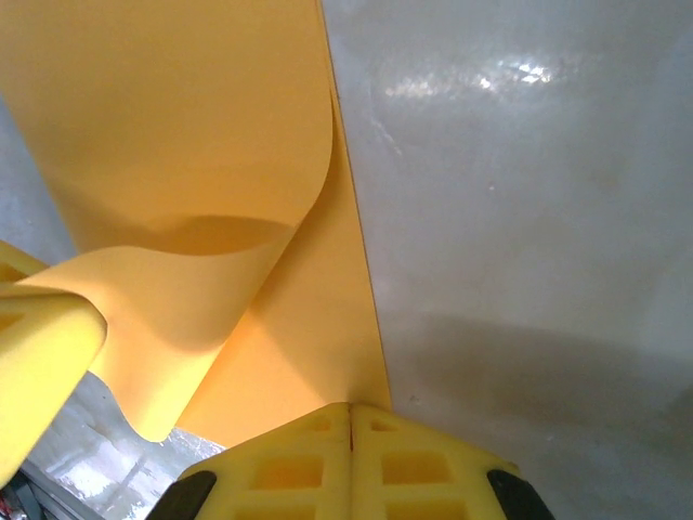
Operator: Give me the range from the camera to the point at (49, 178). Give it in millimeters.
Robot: The depth is 123 mm.
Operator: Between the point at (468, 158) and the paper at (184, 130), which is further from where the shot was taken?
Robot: Farther: the paper at (184, 130)
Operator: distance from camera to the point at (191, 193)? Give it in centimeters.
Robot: Somewhere near 9.1 cm.
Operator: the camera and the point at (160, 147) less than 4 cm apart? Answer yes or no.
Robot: No
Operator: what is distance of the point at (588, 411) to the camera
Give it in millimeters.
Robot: Looks like 64 mm.
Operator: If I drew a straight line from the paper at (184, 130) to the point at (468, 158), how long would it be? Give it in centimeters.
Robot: It comes to 5.7 cm.
